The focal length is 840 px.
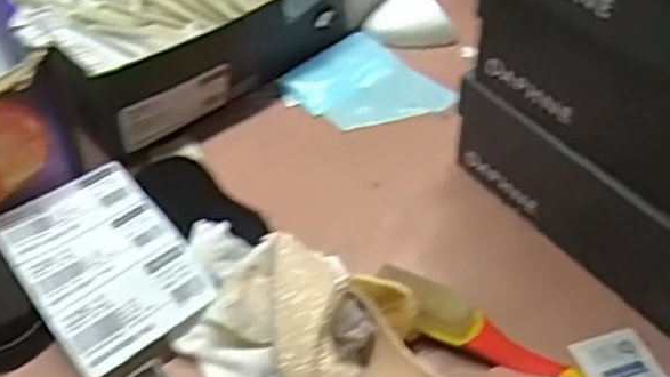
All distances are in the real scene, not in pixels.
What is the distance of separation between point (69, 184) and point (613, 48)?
396 mm

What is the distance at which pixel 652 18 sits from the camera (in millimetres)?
468

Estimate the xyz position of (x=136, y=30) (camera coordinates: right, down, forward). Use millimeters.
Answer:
(-188, -149, 786)

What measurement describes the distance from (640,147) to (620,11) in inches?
3.74

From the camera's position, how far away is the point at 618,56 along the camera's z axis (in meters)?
0.502

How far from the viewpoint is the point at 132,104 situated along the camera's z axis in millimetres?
658

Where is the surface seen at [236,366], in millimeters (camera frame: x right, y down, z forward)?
(-66, 119, 560)

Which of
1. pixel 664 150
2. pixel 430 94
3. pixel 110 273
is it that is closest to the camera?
pixel 664 150

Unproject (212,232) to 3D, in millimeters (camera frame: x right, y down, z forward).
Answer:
(-86, 31, 590)

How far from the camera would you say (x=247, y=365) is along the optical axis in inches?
22.03

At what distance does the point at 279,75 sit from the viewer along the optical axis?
29.36 inches

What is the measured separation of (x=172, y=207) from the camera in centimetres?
60.8

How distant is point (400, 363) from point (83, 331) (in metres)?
0.208

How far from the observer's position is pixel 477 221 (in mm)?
643

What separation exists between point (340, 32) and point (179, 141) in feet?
0.600

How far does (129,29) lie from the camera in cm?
79.0

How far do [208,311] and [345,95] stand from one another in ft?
0.889

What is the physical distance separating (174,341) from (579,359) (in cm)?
27.4

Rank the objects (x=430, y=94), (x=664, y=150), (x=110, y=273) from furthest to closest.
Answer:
(x=430, y=94)
(x=110, y=273)
(x=664, y=150)

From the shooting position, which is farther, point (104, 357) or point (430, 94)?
point (430, 94)

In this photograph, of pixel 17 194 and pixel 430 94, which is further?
pixel 430 94

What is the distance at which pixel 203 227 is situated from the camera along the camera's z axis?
23.26 inches

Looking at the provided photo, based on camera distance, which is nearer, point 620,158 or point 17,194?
point 620,158
